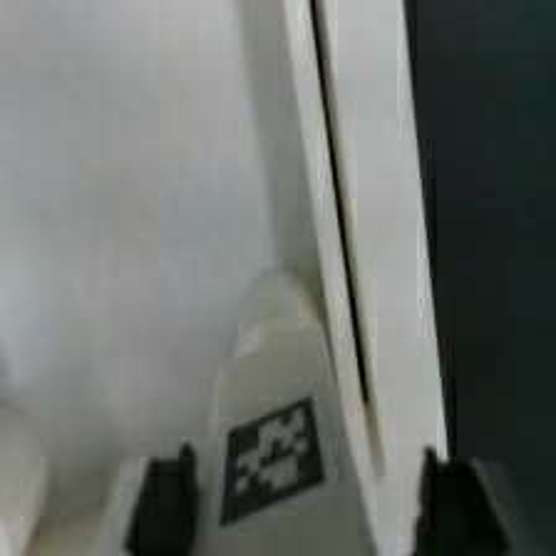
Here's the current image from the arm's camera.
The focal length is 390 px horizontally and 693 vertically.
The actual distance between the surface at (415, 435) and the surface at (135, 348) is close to 101mm.
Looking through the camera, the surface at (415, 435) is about 127mm away.
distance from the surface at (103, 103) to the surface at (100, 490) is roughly 83mm
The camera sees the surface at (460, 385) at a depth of 154mm.
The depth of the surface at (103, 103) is 134mm.
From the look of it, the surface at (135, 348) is 147mm from the camera.
